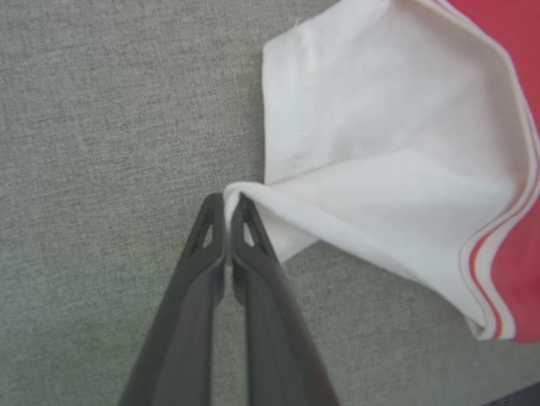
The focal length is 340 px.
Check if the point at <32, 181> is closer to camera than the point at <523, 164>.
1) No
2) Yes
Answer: 2) Yes
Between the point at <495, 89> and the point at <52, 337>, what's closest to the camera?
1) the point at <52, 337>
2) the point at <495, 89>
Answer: 1) the point at <52, 337>
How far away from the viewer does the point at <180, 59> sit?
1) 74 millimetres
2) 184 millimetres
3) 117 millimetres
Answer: 3) 117 millimetres
